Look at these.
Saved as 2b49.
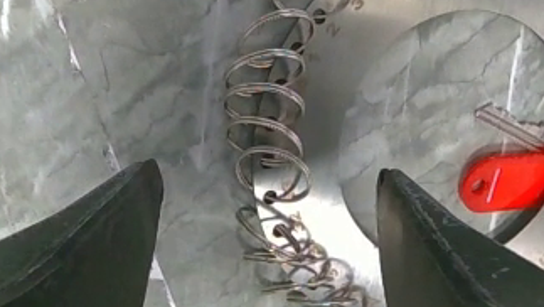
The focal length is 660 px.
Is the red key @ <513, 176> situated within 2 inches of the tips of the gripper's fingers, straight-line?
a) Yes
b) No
b

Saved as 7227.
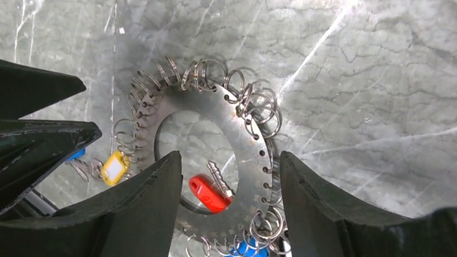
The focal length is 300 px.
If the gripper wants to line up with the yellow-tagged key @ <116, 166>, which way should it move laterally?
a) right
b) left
b

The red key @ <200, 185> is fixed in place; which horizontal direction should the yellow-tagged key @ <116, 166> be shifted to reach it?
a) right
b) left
a

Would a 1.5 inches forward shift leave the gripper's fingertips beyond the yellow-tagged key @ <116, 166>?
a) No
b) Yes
a

